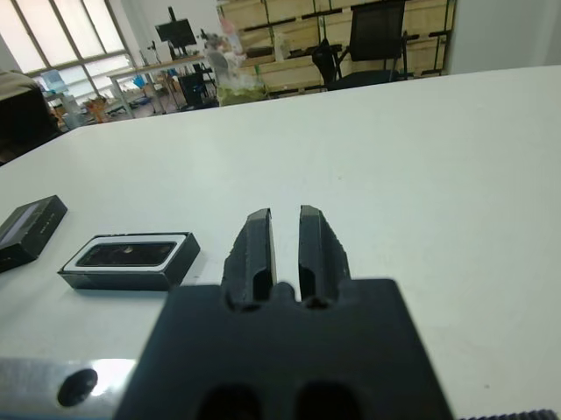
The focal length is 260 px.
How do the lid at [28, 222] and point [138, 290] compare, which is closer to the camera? point [138, 290]
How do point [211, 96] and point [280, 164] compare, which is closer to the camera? point [280, 164]
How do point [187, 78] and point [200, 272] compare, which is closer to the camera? point [200, 272]
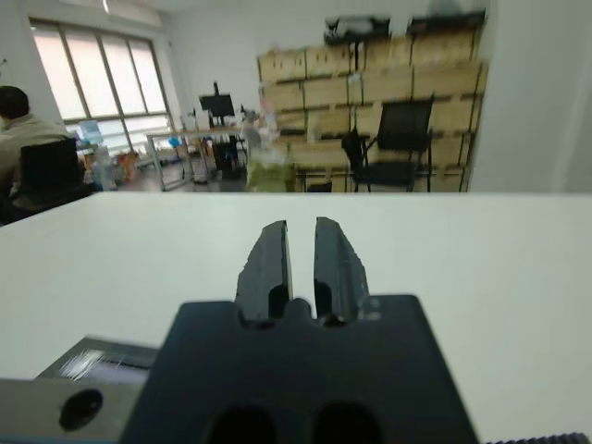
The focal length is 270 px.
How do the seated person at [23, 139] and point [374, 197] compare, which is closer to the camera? point [374, 197]
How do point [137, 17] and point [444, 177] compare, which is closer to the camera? point [444, 177]
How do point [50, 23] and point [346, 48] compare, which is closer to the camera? point [346, 48]
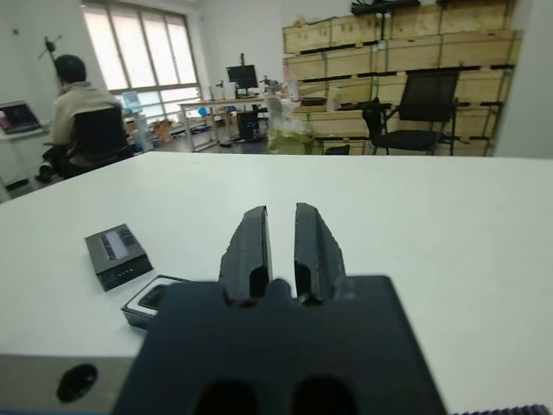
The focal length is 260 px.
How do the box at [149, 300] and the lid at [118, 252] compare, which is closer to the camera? the box
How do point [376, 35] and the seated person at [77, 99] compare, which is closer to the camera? the seated person at [77, 99]
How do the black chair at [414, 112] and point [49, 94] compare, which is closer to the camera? the black chair at [414, 112]
